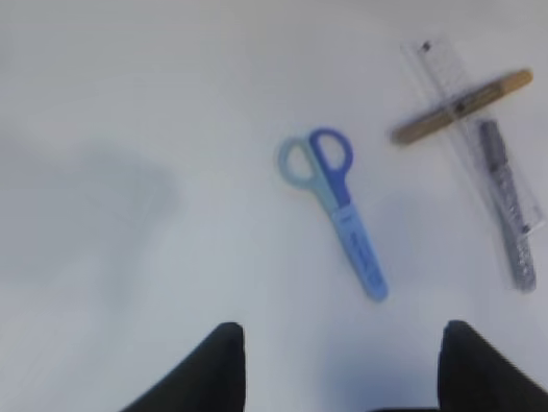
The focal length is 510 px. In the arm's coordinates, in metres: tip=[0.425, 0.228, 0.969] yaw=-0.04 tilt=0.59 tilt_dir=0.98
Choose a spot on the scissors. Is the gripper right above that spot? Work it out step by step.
Scissors: at (325, 182)
Spot straight below the gripper: (227, 312)
Offset right in the picture: about 0.059 m
Offset up in the picture: about 0.083 m
Picture right, in the arm's axes = (cos(yaw), sin(yaw)) = (cos(-0.04), sin(-0.04)) = (0.999, -0.040)
Picture up, in the arm's axes = (-sin(yaw), cos(yaw)) = (0.040, 0.999)
Move = offset right * picture right + offset up * picture up = 0.059 * (0.999, -0.040) + 0.083 * (0.040, 0.999) = (0.062, 0.081) m
New position = tip + move = (0.425, 0.228) + (0.062, 0.081) = (0.487, 0.309) m
Length of the move = sqrt(0.062^2 + 0.081^2) = 0.102 m
Lined up (within 0.02 m)? 0.102 >= 0.02, so no
